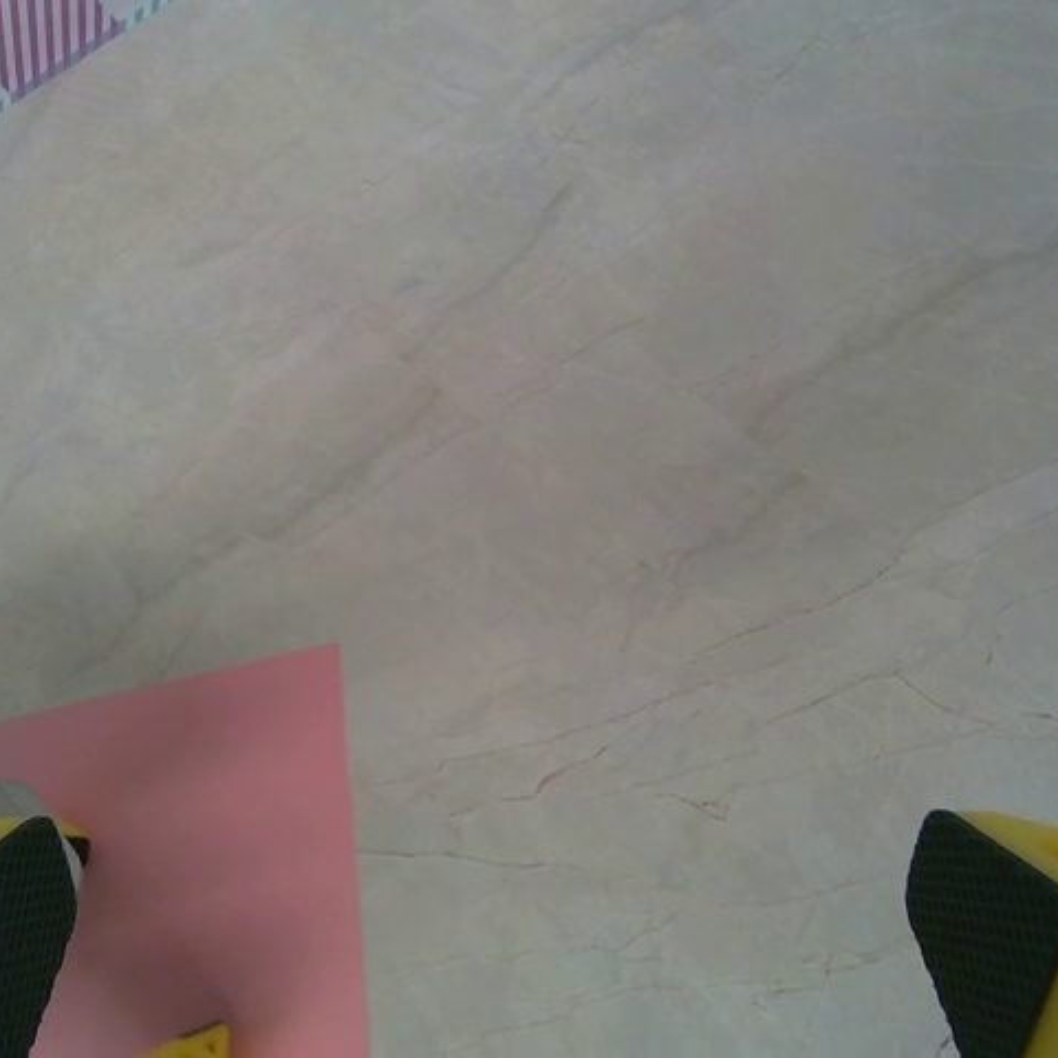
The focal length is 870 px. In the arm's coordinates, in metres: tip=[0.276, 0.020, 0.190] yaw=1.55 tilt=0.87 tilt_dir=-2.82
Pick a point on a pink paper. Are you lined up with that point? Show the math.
Pink paper: pixel (208, 787)
Going straight down, the gripper lands at: (717, 844)
Error right in the picture ~ -0.184 m
Error up in the picture ~ 0.021 m
Picture right, in the arm's axes = (cos(yaw), sin(yaw)) = (cos(1.55), sin(1.55)) = (0.021, 1.000)
Picture up, in the arm's axes = (-sin(yaw), cos(yaw)) = (-1.000, 0.021)
Move = error right * picture right + error up * picture up = -0.184 * (0.021, 1.000) + 0.021 * (-1.000, 0.021) = (-0.025, -0.184) m
Goal = tip + move = (0.276, 0.020) + (-0.025, -0.184) = (0.251, -0.164) m
Distance to move = sqrt((-0.025)**2 + (-0.184)**2) = 0.186 m
Lined up (within 0.02 m)? 0.186 >= 0.02, so no
